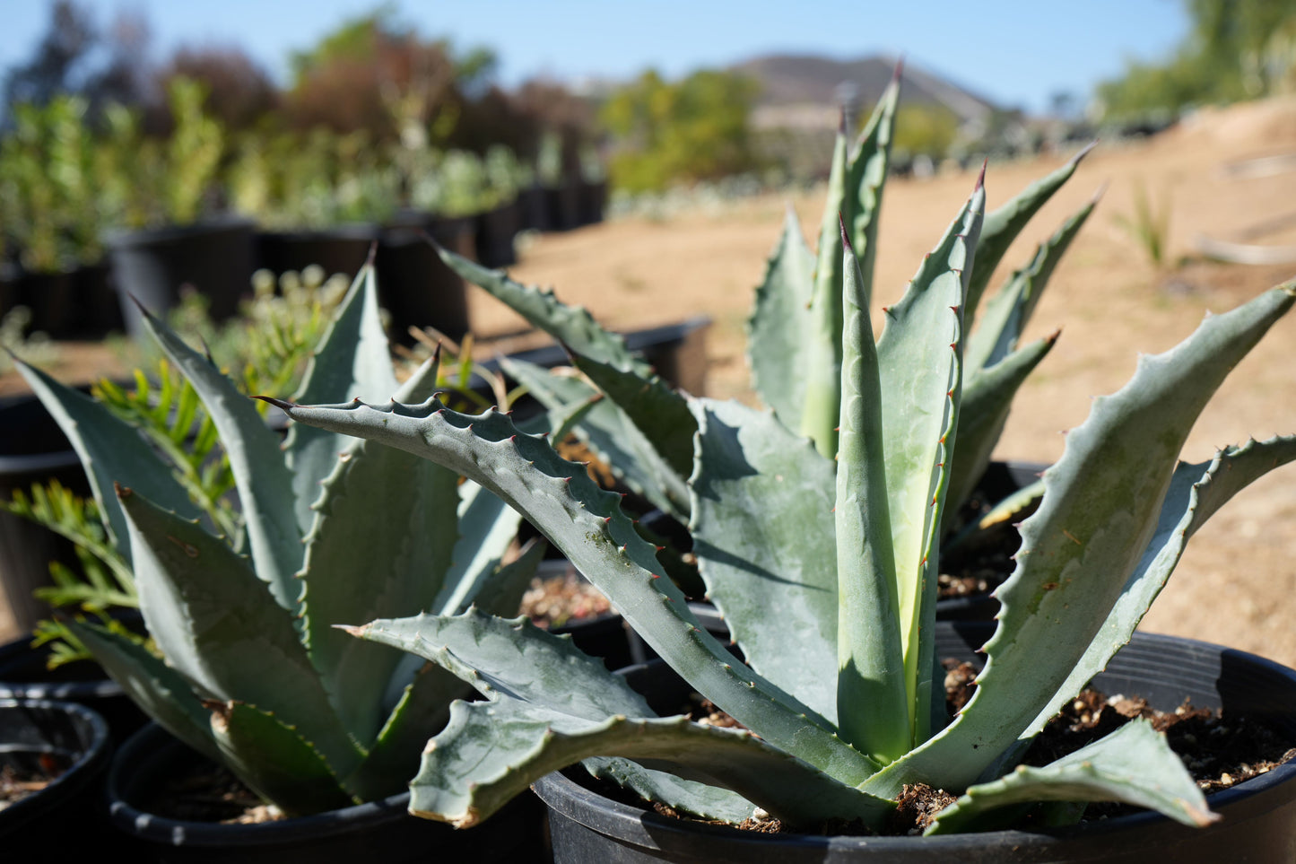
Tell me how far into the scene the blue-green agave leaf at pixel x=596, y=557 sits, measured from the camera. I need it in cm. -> Close to 66.0 centimeters.
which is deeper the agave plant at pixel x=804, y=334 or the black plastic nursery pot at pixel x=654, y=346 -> Farther: the black plastic nursery pot
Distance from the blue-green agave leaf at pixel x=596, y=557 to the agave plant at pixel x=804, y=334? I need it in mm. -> Roughly 335 millimeters.
